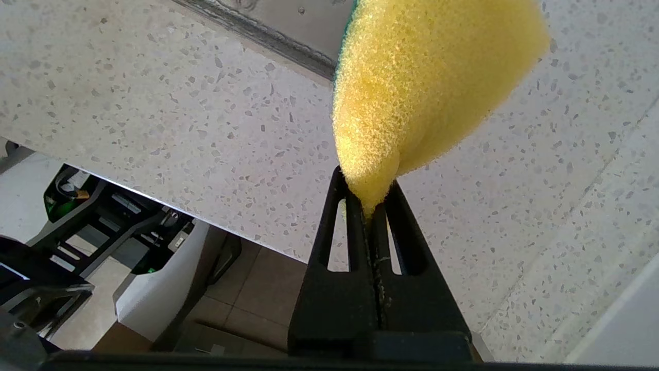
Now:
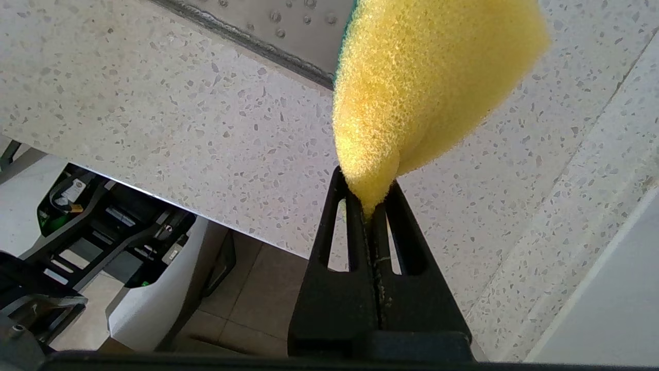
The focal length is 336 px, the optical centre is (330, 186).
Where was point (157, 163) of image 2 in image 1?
[157, 165]
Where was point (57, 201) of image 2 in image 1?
[64, 187]
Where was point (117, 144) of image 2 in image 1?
[113, 144]
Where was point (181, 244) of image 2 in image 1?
[187, 232]
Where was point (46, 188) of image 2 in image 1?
[51, 175]
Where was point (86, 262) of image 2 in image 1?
[94, 247]
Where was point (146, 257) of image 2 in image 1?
[153, 243]
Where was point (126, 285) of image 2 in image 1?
[133, 271]
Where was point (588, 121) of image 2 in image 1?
[628, 125]
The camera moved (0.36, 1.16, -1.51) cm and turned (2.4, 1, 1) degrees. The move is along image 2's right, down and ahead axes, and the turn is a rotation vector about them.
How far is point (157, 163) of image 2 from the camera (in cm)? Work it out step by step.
In image 1: (157, 165)
Lens distortion: small
With the camera's turn undone = (157, 165) rotated by (-2.4, -1, -1) degrees = (150, 182)
Parallax in y = 182 - 163 = 19 px
Pixels from centre = 182 - 186 = -4 px
Depth = (focal length × move down - pixels from centre × move ahead) / parallax = (336 × 1.16 - (-4) × (-1.51)) / 19 = (389.76 - 6.04) / 19 = 383.72 / 19 = 20.2 cm
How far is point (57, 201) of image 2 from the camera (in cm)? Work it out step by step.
In image 1: (64, 187)
Lens distortion: small
With the camera's turn undone = (64, 187) rotated by (-2.4, -1, -1) degrees = (54, 206)
Parallax in y = 206 - 201 = 5 px, too small to triangulate
Depth by eye ≈ 84.8 cm
